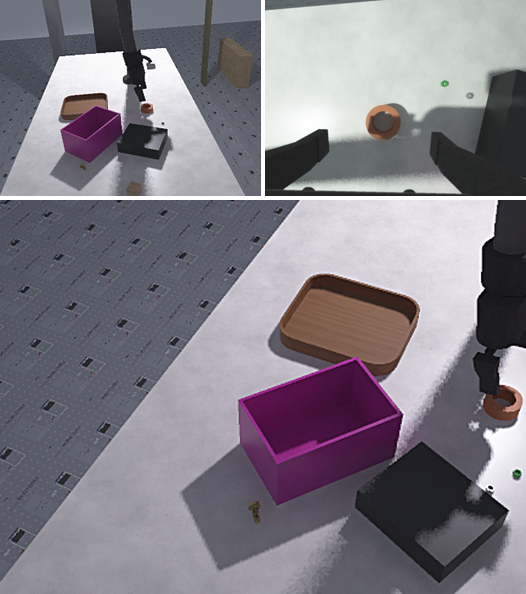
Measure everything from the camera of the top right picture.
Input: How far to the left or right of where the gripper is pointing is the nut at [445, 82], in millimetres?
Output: Right: 100 mm.
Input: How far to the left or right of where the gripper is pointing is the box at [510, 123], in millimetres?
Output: Right: 169 mm.
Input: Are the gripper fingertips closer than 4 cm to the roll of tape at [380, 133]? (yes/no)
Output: No.
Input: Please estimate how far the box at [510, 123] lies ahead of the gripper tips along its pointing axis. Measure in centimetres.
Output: Approximately 4 cm.
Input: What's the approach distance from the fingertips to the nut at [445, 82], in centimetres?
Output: Approximately 9 cm.
